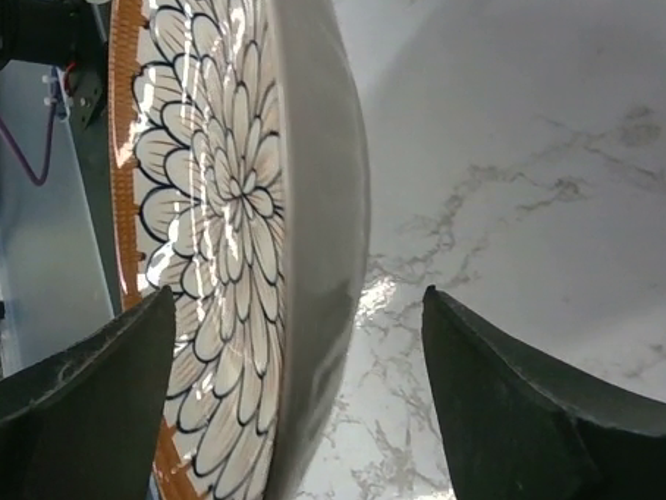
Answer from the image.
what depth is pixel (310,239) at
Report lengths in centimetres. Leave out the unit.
9.7

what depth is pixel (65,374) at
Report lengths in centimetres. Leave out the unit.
9.2

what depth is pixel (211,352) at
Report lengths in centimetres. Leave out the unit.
21.4

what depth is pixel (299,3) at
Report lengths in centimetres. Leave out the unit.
10.0

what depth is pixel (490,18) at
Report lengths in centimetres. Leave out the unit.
22.7

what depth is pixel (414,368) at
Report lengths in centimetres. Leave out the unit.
26.5

